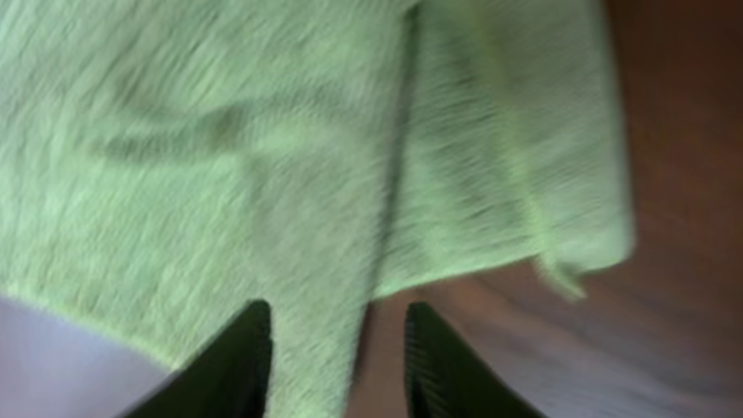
**Question:** How much reach is still needed along the approach axis to get level with the green cloth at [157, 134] (centimeters)?
**Answer:** 8.1

**Question:** am I lined up on the green cloth to within 2.8 cm
Answer yes or no.
**Answer:** no

